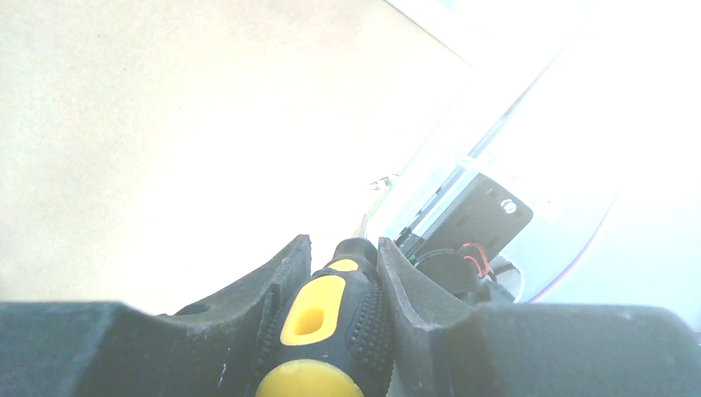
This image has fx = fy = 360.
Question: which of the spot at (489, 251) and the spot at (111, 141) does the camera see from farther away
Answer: the spot at (489, 251)

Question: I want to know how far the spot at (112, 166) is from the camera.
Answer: 261mm

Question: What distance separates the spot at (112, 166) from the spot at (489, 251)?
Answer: 321mm

